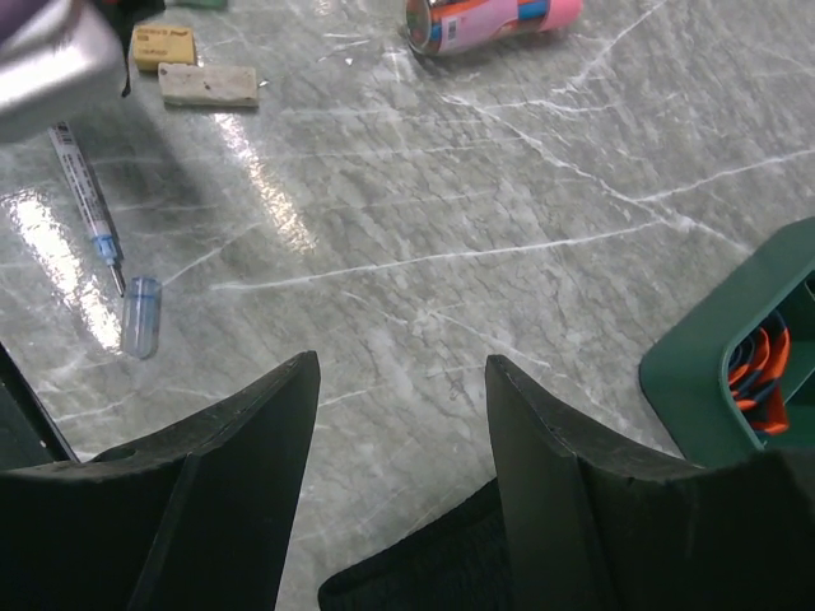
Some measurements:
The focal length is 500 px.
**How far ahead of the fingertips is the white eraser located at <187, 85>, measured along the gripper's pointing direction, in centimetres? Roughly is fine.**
20

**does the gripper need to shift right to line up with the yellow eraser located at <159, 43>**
no

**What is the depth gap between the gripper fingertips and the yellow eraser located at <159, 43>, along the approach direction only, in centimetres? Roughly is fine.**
22

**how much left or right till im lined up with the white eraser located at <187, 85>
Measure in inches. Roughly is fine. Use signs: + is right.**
-5

